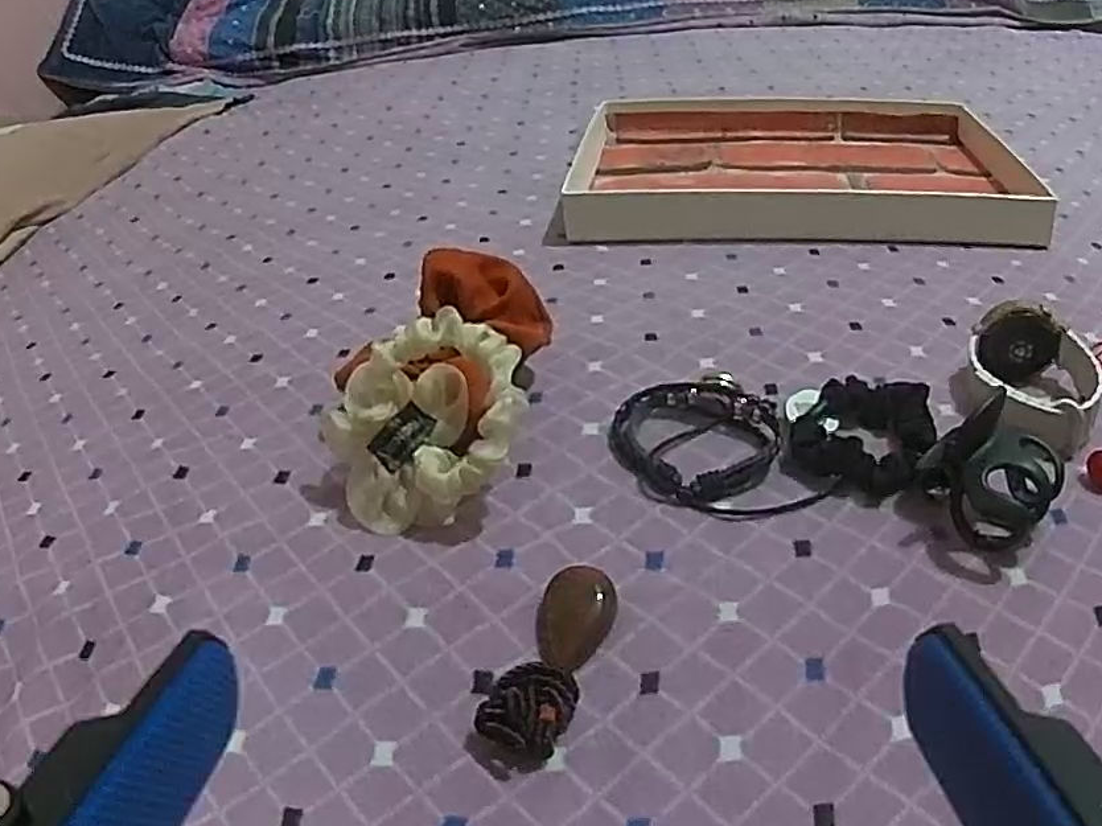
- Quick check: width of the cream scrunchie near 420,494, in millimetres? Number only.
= 91
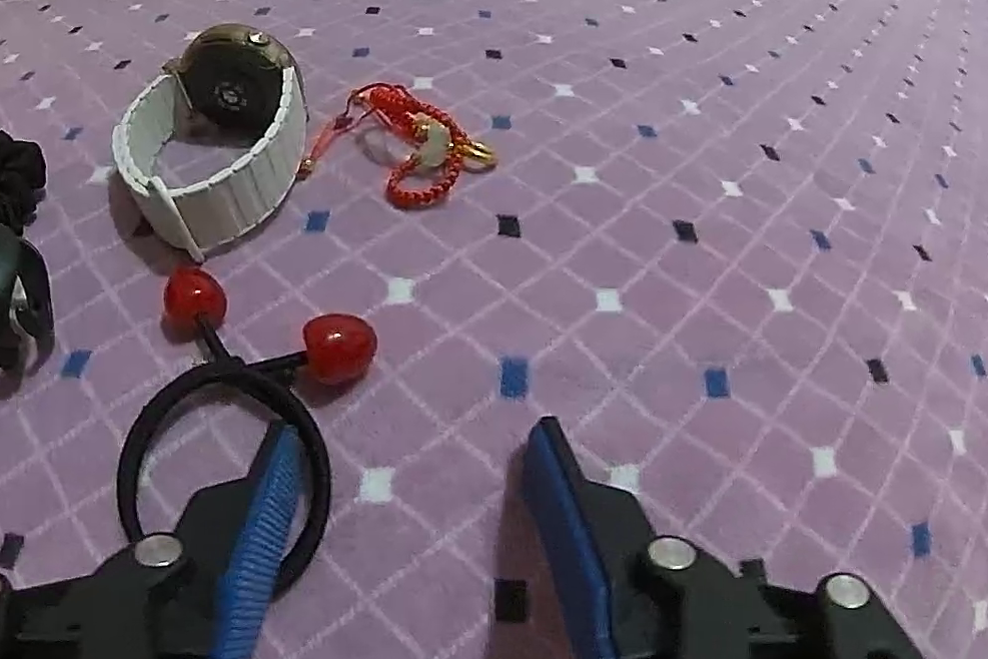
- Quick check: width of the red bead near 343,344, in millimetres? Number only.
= 15
